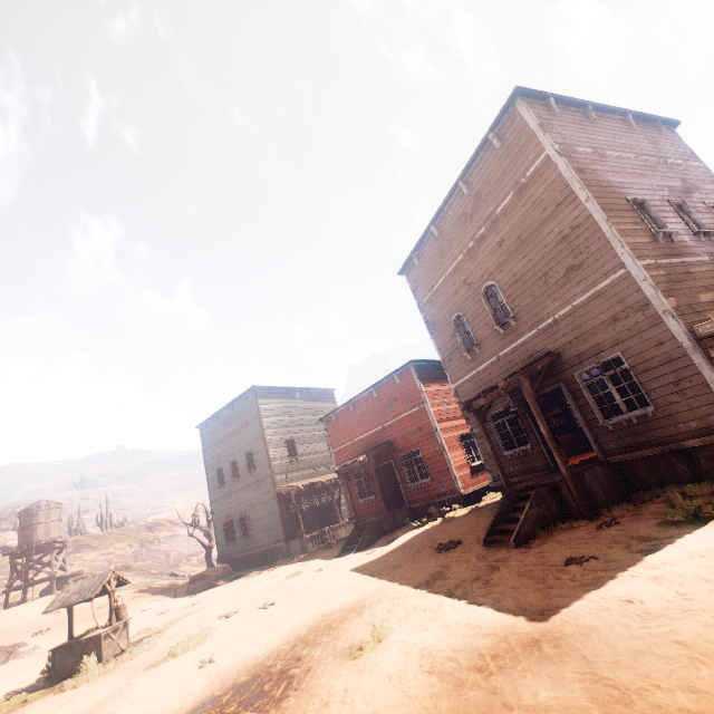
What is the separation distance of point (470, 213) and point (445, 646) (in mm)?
12415

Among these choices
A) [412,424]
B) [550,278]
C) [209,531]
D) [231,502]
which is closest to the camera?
[550,278]

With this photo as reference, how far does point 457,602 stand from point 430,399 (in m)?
11.1

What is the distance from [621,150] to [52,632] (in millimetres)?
29247

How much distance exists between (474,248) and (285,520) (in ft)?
62.2

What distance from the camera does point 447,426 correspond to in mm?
16562

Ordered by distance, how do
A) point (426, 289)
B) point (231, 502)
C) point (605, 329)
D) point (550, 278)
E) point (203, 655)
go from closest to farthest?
point (203, 655), point (605, 329), point (550, 278), point (426, 289), point (231, 502)

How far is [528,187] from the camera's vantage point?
1055 centimetres

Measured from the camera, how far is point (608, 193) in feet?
31.3

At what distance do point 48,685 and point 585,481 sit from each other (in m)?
15.4

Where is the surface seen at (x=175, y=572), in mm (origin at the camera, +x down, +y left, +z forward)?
(20635, 17329, 34125)

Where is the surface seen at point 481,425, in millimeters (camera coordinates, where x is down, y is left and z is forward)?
(2152, -3901, 11195)

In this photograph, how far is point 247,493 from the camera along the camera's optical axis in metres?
24.5

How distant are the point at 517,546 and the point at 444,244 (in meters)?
10.8

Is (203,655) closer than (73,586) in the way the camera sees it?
Yes

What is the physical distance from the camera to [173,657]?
816 cm

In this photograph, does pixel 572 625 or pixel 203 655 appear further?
pixel 203 655

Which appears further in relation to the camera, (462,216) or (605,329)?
(462,216)

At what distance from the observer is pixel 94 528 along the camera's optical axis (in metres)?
62.2

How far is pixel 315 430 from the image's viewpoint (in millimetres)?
27516

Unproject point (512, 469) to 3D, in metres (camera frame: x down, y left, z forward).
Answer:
(4.00, -5.55, 12.73)

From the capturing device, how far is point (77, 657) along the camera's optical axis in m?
10.2

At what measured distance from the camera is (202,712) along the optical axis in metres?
5.04
